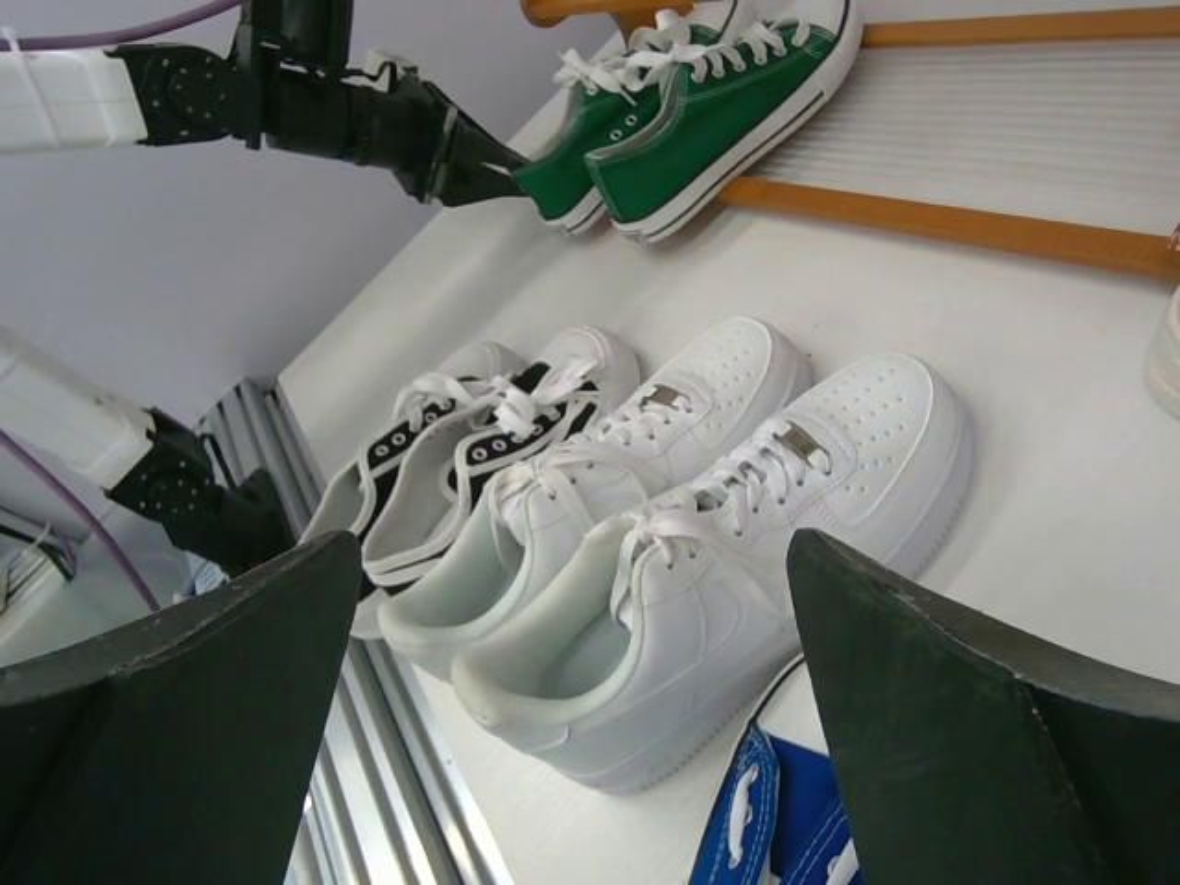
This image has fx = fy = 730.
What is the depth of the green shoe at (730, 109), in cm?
53.7
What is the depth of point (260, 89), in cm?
48.5
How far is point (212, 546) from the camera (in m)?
0.62
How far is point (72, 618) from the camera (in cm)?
81.0
